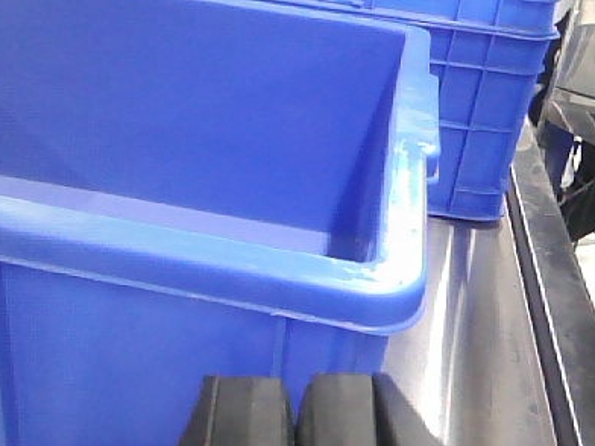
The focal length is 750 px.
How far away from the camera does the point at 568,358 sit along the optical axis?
1.524 feet

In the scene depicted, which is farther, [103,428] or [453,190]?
[453,190]

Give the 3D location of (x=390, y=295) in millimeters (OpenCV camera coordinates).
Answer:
(28, 22, 225)

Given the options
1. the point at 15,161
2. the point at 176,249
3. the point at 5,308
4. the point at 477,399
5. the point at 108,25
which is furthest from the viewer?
the point at 15,161

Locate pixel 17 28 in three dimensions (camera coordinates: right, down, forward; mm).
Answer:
(-209, -146, 561)

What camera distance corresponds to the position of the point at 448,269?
57.9 cm

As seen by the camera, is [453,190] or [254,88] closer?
[254,88]

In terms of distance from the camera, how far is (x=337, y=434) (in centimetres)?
9.8

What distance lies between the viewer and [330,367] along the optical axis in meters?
0.239

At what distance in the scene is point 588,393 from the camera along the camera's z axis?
436mm

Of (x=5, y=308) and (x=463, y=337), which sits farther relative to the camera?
(x=463, y=337)

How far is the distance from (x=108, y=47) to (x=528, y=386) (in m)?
0.377

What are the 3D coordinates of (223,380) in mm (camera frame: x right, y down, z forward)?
(-11, 24, 115)

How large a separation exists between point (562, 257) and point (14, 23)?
17.80 inches

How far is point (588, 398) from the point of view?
1.421 ft

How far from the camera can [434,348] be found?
490 millimetres

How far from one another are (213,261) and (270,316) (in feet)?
0.085

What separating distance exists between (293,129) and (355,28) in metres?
0.088

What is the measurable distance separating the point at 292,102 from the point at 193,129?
8.0 cm

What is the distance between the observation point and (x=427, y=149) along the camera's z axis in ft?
1.064

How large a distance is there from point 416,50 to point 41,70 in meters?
0.288

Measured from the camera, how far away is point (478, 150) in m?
0.626

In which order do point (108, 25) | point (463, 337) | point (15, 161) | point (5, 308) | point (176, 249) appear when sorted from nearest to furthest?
point (176, 249) < point (5, 308) < point (463, 337) < point (108, 25) < point (15, 161)
